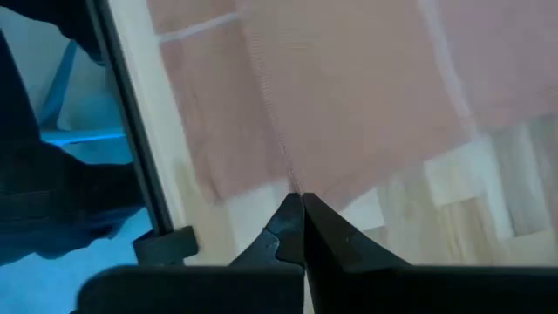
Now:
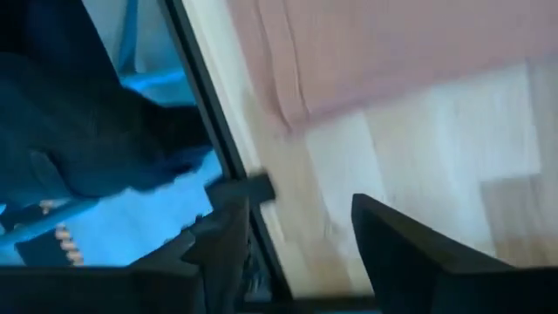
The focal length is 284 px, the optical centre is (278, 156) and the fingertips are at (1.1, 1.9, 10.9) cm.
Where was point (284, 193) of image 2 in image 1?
[206, 246]
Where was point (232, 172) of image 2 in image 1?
[161, 228]
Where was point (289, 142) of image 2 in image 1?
[216, 207]
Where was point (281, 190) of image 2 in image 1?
[203, 244]
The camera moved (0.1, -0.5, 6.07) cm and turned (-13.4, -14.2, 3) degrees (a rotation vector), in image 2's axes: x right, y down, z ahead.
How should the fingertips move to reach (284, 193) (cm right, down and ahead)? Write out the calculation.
In image 1: (206, 246)
Lens distortion: small, but there's too little parallax to triangulate reliably
Depth by eye ≈ 22.0 cm
Right of the camera = (x - centre x) × depth / focal length = (284 - 278) × 22.0 / 284 = 0.5 cm
Down from the camera = (y - centre y) × depth / focal length = (193 - 156) × 22.0 / 284 = 2.9 cm
Offset = (right, down, depth) - fingertips = (0.5, 2.9, 22.0) - (1.1, 1.9, 10.9) = (-0.6, 1.0, 11.1) cm
Is that point where the fingertips would close? no
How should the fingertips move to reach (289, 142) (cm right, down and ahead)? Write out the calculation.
In image 1: (216, 207)
Lens distortion: small
With the camera's turn undone = (216, 207) rotated by (13.4, 14.2, -3) degrees = (289, 141)
Shift in y = 141 - 142 = -1 px, too small to triangulate
Depth by eye ≈ 20.6 cm
Right of the camera = (x - centre x) × depth / focal length = (289 - 278) × 20.6 / 284 = 0.8 cm
Down from the camera = (y - centre y) × depth / focal length = (142 - 156) × 20.6 / 284 = -1.0 cm
Offset = (right, down, depth) - fingertips = (0.8, -1.0, 20.6) - (1.1, 1.9, 10.9) = (-0.3, -2.9, 9.7) cm
Is that point where the fingertips would close? no
